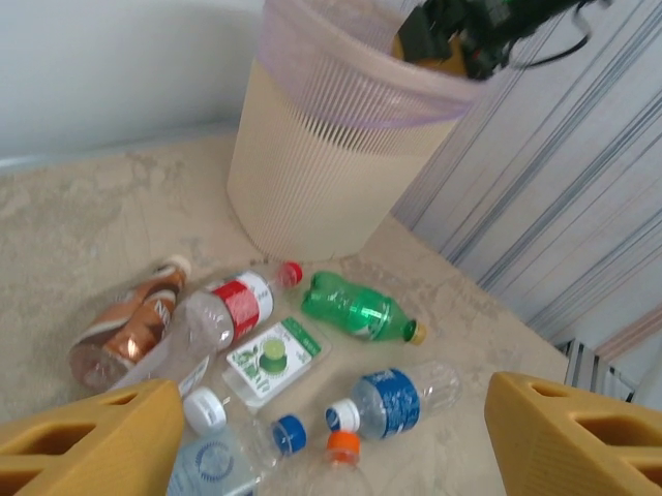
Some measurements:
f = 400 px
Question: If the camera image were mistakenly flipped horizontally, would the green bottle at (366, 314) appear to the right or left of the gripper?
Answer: Left

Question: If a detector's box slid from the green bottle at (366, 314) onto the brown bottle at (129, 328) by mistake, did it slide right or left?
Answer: Left

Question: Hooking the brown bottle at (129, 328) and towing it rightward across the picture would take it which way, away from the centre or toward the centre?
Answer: Toward the centre

